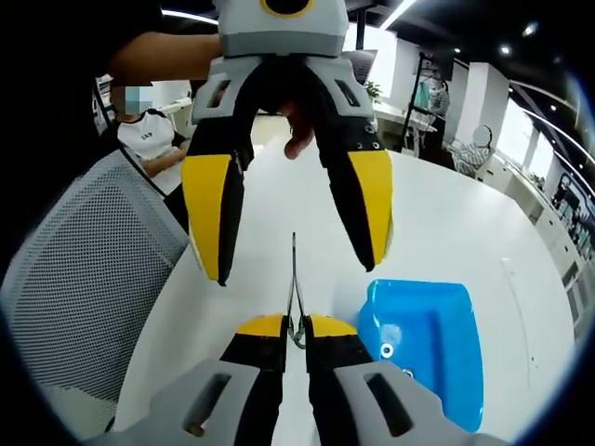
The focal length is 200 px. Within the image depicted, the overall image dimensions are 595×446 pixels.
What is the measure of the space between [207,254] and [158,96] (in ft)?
13.902

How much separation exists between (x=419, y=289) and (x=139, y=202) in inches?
12.69

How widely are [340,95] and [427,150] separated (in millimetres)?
2341

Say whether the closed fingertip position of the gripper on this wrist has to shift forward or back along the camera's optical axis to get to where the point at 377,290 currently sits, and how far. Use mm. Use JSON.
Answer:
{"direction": "forward", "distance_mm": 30}

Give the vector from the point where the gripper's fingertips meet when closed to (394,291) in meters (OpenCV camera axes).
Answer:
(0.083, -0.004, 0.032)

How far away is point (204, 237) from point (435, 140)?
8.085 ft

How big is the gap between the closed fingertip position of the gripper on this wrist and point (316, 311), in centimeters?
6.7

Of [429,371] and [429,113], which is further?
[429,113]

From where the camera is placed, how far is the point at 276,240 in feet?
0.837

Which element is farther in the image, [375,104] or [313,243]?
[375,104]

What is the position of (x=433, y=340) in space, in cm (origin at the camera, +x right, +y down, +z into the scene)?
(14.9, 12.5, 15.2)

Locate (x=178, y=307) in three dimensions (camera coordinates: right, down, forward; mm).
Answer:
(-129, 86, 171)

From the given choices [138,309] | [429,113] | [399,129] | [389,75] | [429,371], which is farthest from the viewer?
[389,75]

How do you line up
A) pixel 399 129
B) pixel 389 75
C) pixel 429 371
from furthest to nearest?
1. pixel 389 75
2. pixel 399 129
3. pixel 429 371

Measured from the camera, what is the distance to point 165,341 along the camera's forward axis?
0.457 ft

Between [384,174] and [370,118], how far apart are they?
3.4 centimetres

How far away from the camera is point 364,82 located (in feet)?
1.753

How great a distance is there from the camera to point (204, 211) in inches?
2.75

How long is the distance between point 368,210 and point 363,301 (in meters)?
0.155

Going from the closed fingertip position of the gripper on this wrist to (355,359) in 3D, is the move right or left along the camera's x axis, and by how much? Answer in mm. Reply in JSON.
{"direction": "right", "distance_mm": 18}

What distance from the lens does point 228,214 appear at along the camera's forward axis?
0.074 meters

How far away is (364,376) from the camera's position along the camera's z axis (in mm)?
49

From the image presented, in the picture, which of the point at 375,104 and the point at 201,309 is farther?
the point at 375,104

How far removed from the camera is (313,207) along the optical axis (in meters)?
0.312

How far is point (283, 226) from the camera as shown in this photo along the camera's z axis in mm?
276

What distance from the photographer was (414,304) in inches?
6.67

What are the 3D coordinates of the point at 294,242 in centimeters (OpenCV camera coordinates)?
(-0.6, 1.8, 24.6)
